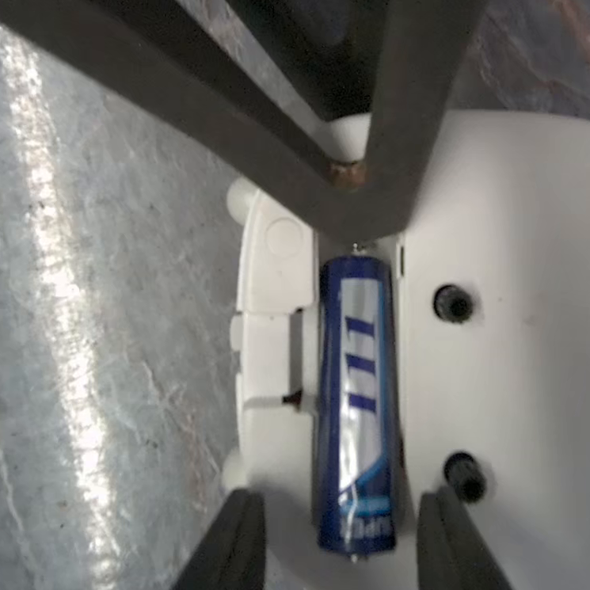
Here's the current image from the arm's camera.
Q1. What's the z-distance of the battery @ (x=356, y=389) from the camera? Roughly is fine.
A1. 10 cm

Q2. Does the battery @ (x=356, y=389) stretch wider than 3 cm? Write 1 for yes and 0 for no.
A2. 0

